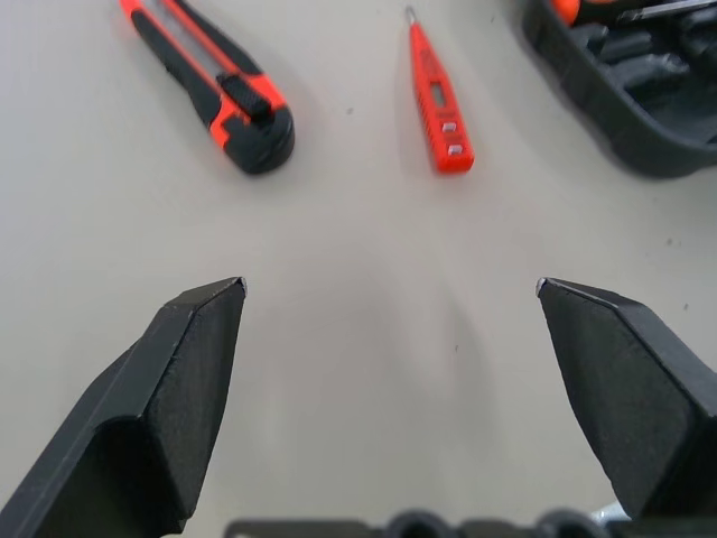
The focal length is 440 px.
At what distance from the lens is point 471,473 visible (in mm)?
154

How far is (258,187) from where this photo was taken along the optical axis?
19.9 cm

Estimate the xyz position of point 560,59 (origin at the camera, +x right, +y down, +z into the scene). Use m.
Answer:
(0.103, -0.107, 0.221)

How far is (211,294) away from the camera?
8.4cm

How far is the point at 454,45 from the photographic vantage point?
0.238 m

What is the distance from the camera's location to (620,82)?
20.6 cm

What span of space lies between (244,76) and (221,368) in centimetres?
16.3

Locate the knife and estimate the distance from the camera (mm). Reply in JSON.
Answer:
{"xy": [214, 84], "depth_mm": 200}

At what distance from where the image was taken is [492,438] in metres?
0.159

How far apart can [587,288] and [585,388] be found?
0.020 m

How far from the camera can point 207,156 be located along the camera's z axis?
20.5 cm

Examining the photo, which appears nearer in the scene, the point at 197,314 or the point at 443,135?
the point at 197,314

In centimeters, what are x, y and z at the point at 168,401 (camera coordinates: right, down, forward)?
(-2.7, 1.9, 6.3)

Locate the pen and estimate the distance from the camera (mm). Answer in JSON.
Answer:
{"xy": [437, 107], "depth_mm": 209}

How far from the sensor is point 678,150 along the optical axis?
0.634 ft

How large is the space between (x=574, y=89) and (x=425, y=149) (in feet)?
0.276

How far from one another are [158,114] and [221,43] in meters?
0.046

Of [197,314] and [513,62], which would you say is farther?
[513,62]

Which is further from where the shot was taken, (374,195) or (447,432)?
(374,195)
